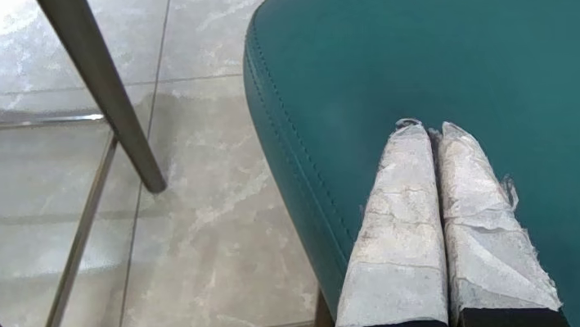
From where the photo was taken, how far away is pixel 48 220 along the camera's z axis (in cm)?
97.8

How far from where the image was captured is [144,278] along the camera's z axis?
88.4cm

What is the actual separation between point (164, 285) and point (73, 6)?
424 millimetres

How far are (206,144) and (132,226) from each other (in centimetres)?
21.3

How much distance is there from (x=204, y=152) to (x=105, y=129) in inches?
8.20

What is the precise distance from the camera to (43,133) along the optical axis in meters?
1.124

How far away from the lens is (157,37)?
1333 millimetres

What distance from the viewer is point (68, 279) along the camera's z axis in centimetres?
73.9

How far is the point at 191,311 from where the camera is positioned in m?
0.838

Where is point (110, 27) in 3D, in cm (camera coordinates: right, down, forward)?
(-41.9, -32.4, 137.0)

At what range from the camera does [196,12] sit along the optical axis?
139.6 cm

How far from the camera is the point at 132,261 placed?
910 millimetres

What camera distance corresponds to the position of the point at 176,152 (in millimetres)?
1066

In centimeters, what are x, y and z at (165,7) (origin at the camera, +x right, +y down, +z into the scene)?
(-30.3, -39.2, 142.2)

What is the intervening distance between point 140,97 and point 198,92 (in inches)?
4.63

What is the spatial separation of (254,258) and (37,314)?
0.323 metres

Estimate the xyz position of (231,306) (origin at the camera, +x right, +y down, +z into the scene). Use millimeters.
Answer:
(-84, 217, 837)
